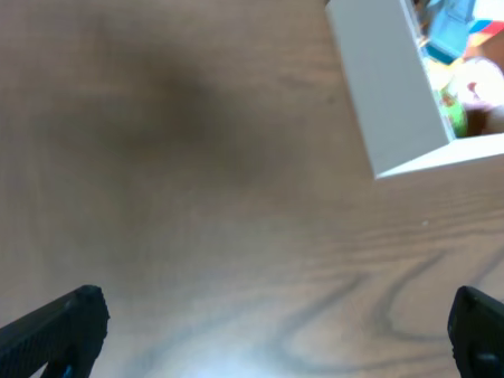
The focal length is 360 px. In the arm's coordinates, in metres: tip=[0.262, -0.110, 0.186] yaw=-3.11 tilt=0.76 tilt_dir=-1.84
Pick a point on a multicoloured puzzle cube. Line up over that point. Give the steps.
Multicoloured puzzle cube: at (494, 13)
Spot straight below the gripper: (199, 285)
Offset right in the picture ≈ 0.267 m
Offset up in the picture ≈ 0.260 m
Picture right, in the arm's axes = (cos(yaw), sin(yaw)) = (cos(-3.11), sin(-3.11)) = (-1.000, -0.032)
Picture up, in the arm's axes = (-sin(yaw), cos(yaw)) = (0.032, -1.000)
Move = offset right × picture right + offset up × picture up = 0.267 × (-1.000, -0.032) + 0.260 × (0.032, -1.000) = (-0.259, -0.269) m
Target = tip + move = (0.262, -0.110) + (-0.259, -0.269) = (0.003, -0.379) m
Distance to move = √((-0.259)² + (-0.269)²) = 0.373 m
Lined up before the move (within 0.02 m)? 0.373 ≥ 0.02, so no
